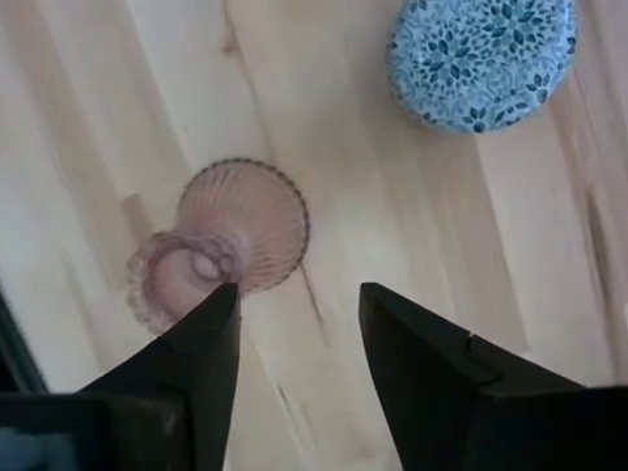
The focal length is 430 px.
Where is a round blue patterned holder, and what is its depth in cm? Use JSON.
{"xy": [482, 51], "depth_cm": 14.7}
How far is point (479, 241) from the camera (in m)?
0.200
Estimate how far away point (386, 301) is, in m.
0.093
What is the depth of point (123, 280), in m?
0.236
